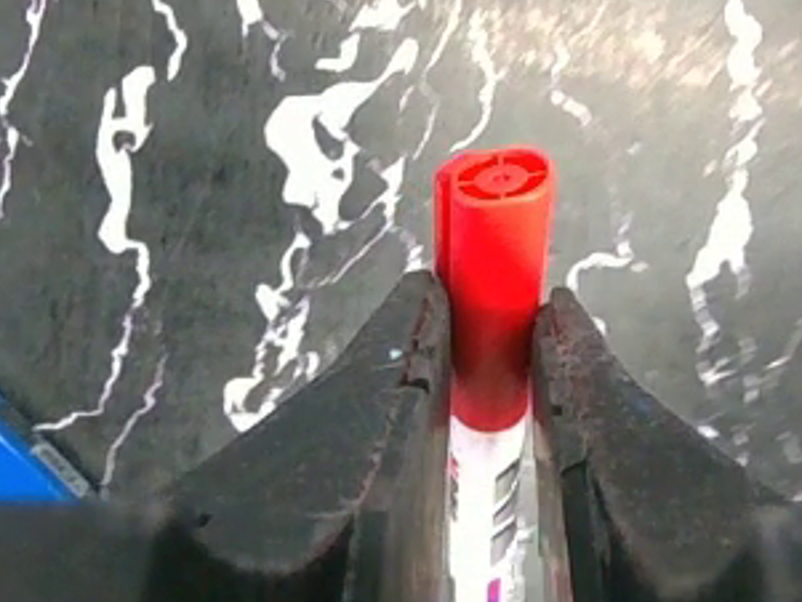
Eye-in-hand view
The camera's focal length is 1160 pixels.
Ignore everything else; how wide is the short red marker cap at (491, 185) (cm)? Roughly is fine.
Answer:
Approx. 1 cm
